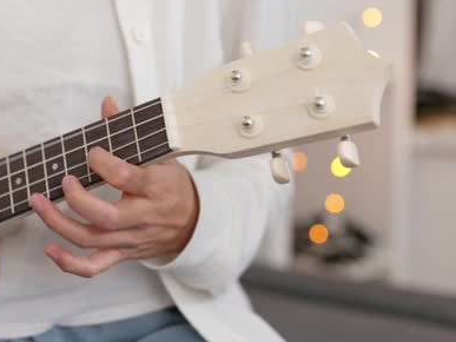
range to the ukulele headstock @ <283, 98> (millimeters): 706
more distant: the point at <264, 104> or the point at <273, 12>: point at <273, 12>
camera depth of the point at <54, 45> (millimeters): 874
